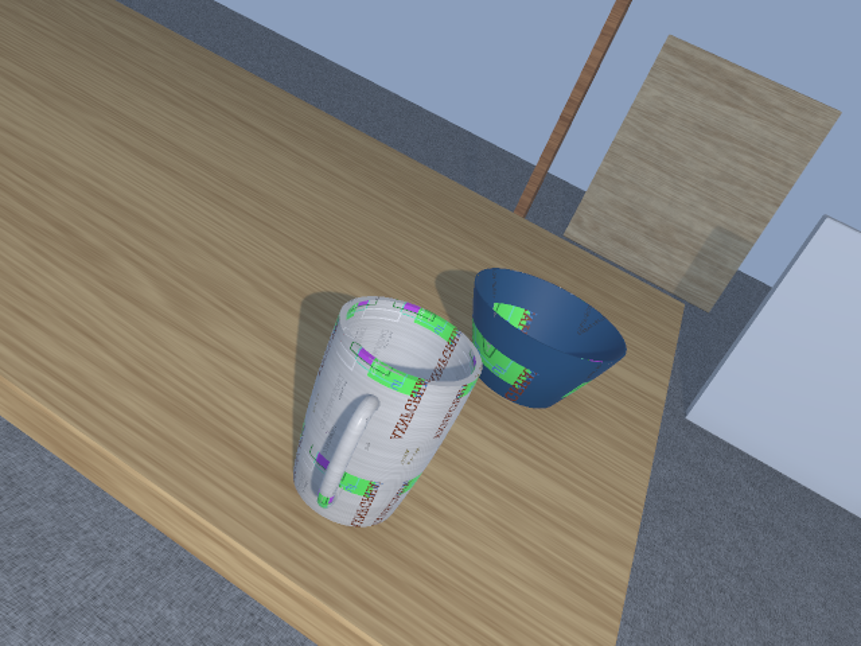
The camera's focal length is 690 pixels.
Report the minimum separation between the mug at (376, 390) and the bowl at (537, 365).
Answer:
roughly 15 cm
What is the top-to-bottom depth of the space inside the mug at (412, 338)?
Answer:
roughly 12 cm
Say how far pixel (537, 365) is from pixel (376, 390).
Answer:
roughly 26 cm
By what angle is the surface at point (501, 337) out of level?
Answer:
roughly 69 deg
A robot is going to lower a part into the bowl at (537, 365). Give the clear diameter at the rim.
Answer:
roughly 16 cm
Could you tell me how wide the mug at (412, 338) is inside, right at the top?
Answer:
roughly 9 cm
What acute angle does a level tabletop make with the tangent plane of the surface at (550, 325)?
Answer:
roughly 67 deg
